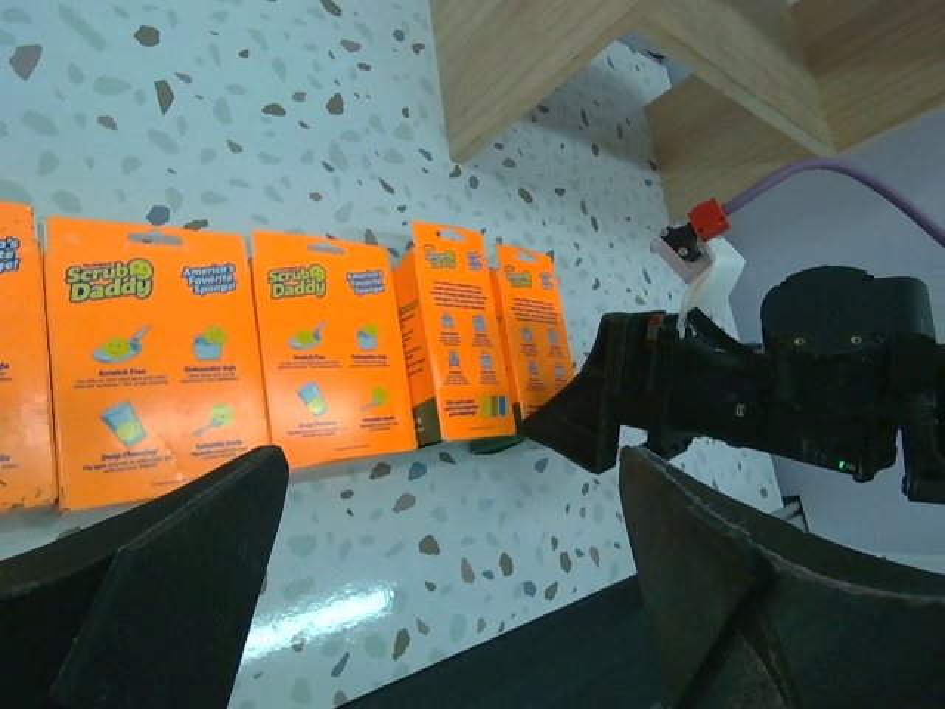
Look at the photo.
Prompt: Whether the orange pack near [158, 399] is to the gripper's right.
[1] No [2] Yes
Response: [1] No

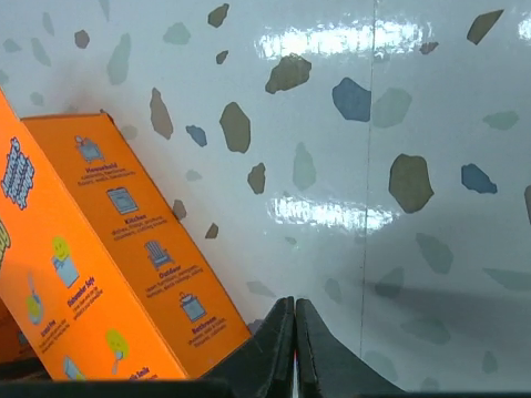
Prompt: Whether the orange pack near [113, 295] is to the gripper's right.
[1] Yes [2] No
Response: [2] No

